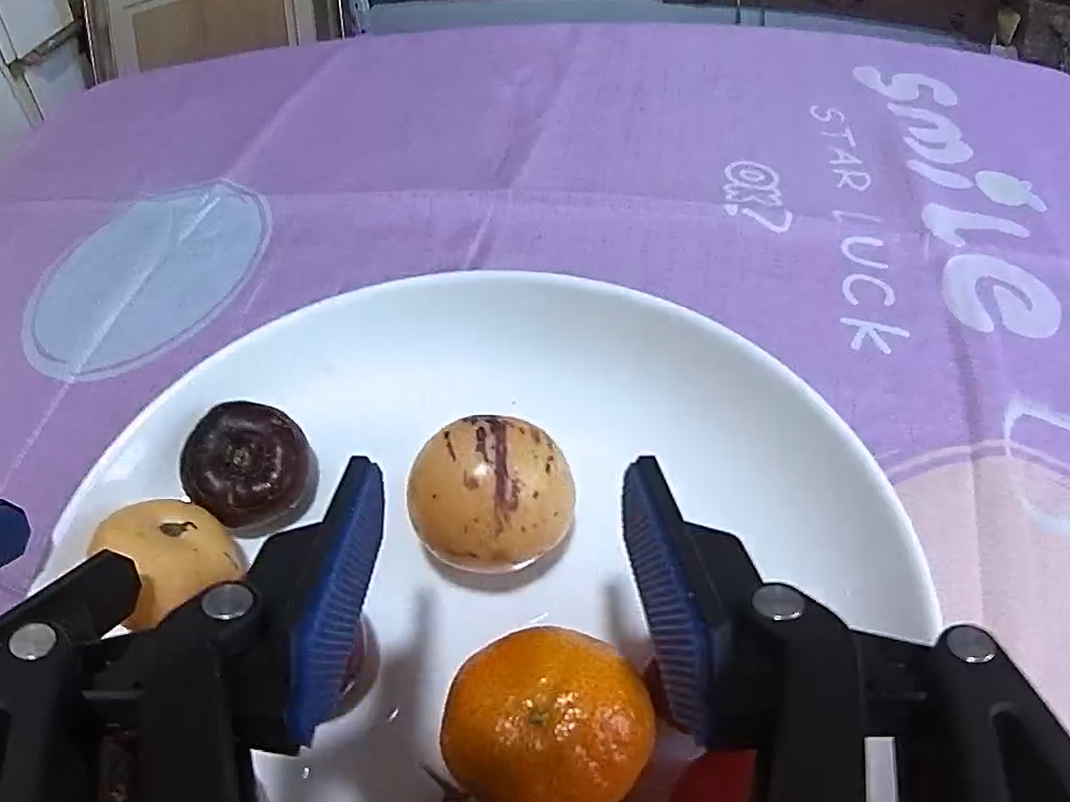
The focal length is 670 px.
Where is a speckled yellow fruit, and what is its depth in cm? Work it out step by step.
Location: (489, 485)
Edge pixels: (408, 493), (574, 493)
Span in pixels = 574 - 408 = 166 px
Real span ≈ 4.3 cm
Distance from the camera = focal length × real span / span in pixels = 670 × 4.3 / 166 = 17.4 cm
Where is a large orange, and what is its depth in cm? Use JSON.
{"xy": [550, 720], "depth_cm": 11.7}
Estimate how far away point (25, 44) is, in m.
1.094
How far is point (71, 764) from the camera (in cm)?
5.0
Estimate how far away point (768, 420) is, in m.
0.179
